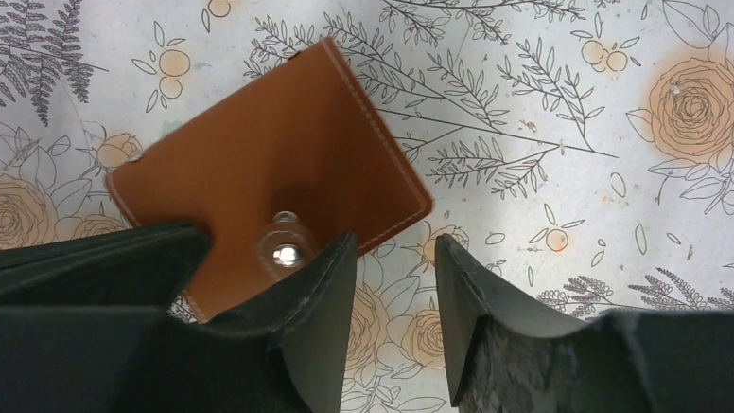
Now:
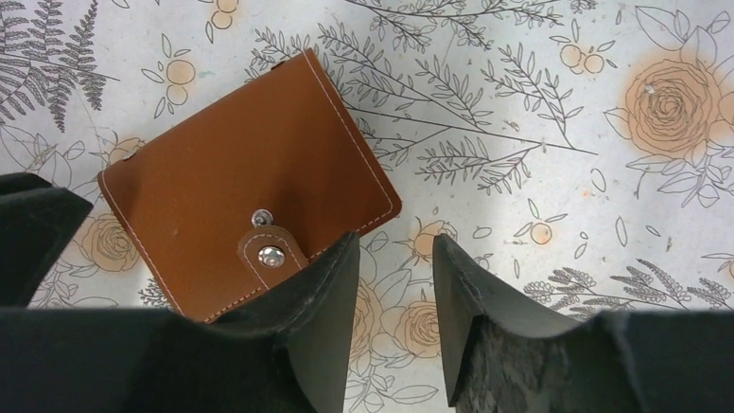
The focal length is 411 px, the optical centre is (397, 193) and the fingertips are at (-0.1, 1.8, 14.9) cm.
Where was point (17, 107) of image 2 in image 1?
out of view
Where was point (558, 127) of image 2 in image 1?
[577, 128]
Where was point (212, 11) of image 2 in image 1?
out of view
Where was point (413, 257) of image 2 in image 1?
[422, 264]
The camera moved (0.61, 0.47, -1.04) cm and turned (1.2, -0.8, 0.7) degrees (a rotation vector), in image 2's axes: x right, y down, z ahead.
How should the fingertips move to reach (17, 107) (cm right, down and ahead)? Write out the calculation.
Same point in image 1: out of view, so can't triangulate
Depth ≈ 18.1 cm
Right of the camera ≈ -17.0 cm
Down from the camera ≈ -3.8 cm
From the fingertips = (right, down, depth) - fingertips = (-17.0, -3.8, 18.1) - (-0.1, 1.8, 14.9) = (-16.9, -5.6, 3.2) cm
If I closed now, would that point be between the fingertips? no
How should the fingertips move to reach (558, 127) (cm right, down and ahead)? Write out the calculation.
Same point in image 1: (577, 128)
Lens distortion: small
Without the rotation = (577, 128) rotated by (-1.2, 0.8, -0.7) degrees = (583, 134)
Shift in x = 583 - 558 = 25 px
Pixels from centre = 583 - 397 = 186 px
Depth = (focal length * move right - pixels from centre * move ahead) / shift = (411 * 0.61 - 186 * (-1.04)) / 25 = (250.71 - (-193.44)) / 25 = 444.15 / 25 = 17.8 cm
Right of the camera = (x - centre x) * depth / focal length = (558 - 397) * 17.8 / 411 = 7.0 cm
Down from the camera = (y - centre y) * depth / focal length = (127 - 193) * 17.8 / 411 = -2.9 cm
From the fingertips = (right, down, depth) - fingertips = (7.0, -2.9, 17.8) - (-0.1, 1.8, 14.9) = (7.1, -4.7, 2.9) cm
If I closed now, would that point be between the fingertips? no
